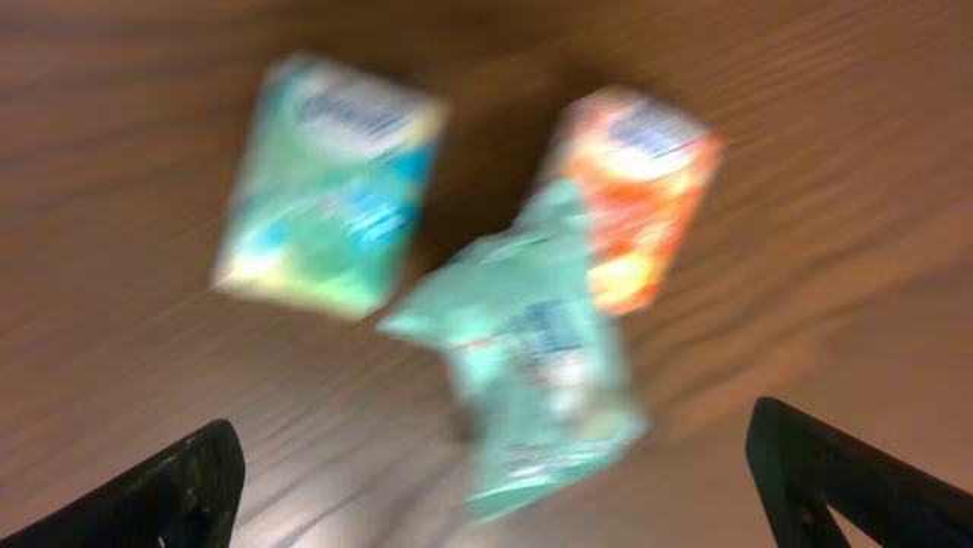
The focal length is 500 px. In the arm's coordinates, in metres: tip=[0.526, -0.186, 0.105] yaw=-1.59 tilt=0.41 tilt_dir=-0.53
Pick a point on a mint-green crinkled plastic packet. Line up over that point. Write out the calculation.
Mint-green crinkled plastic packet: pixel (502, 309)
Spot straight below the gripper: (427, 337)
Error right in the image ≈ 0.022 m
Error up in the image ≈ 0.016 m
Image right, in the arm's axes = (cos(yaw), sin(yaw)) = (cos(-1.59), sin(-1.59)) = (-0.019, -1.000)
Image up, in the arm's axes = (-sin(yaw), cos(yaw)) = (1.000, -0.019)
Move = error right × image right + error up × image up = 0.022 × (-0.019, -1.000) + 0.016 × (1.000, -0.019) = (0.016, -0.022) m
New position = tip + move = (0.526, -0.186) + (0.016, -0.022) = (0.542, -0.208) m
Length of the move = √(0.016² + (-0.022)²) = 0.027 m
Lined up before moving (within 0.02 m)? 0.027 ≥ 0.02, so no
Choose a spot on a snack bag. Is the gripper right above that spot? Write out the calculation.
Snack bag: pixel (345, 128)
Spot straight below the gripper: (427, 337)
Error right in the image ≈ -0.029 m
Error up in the image ≈ 0.074 m
Image right, in the arm's axes = (cos(yaw), sin(yaw)) = (cos(-1.59), sin(-1.59)) = (-0.019, -1.000)
Image up, in the arm's axes = (-sin(yaw), cos(yaw)) = (1.000, -0.019)
Move = error right × image right + error up × image up = -0.029 × (-0.019, -1.000) + 0.074 × (1.000, -0.019) = (0.075, 0.028) m
New position = tip + move = (0.526, -0.186) + (0.075, 0.028) = (0.601, -0.158) m
Length of the move = √(0.075² + 0.028²) = 0.080 m
Lined up (within 0.02 m)? 0.080 ≥ 0.02, so no
